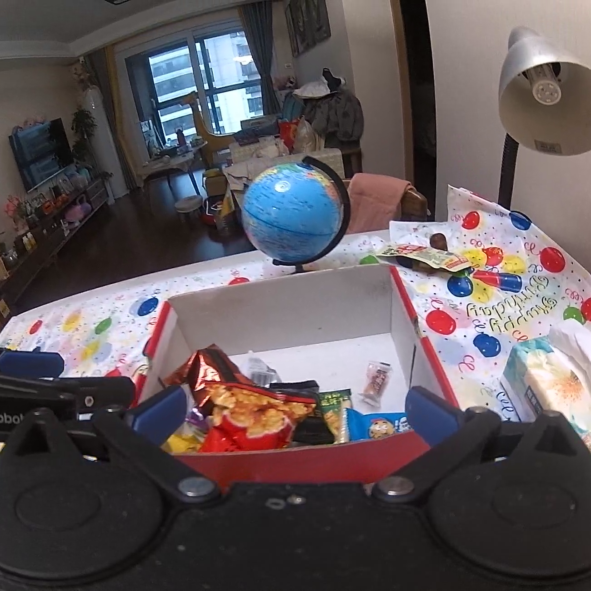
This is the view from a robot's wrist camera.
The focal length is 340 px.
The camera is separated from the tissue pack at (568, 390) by 0.23 meters.
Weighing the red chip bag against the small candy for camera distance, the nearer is the red chip bag.
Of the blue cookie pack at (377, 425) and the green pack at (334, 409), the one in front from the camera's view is the blue cookie pack.
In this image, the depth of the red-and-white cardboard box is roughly 0.40 meters.
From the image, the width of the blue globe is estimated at 0.15 meters.
